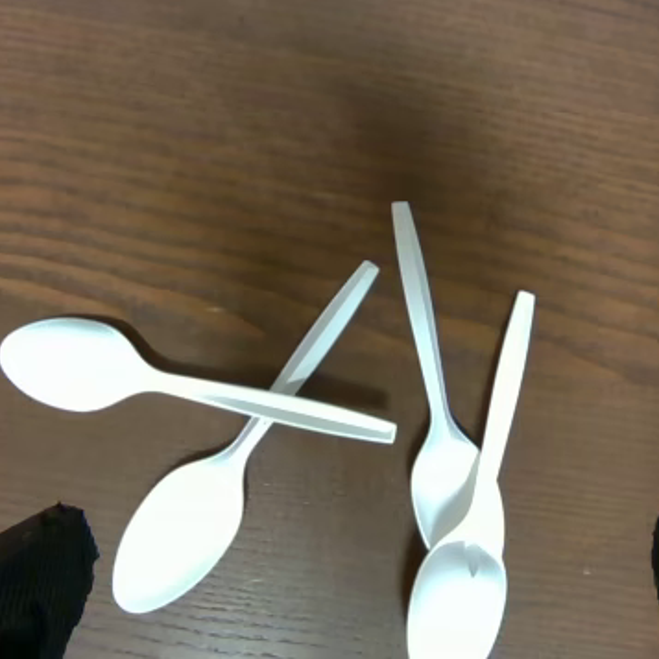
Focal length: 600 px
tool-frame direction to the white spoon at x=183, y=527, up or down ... Down.
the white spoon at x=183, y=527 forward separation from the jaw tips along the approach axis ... 10 cm.
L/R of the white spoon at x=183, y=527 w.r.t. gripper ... Left.
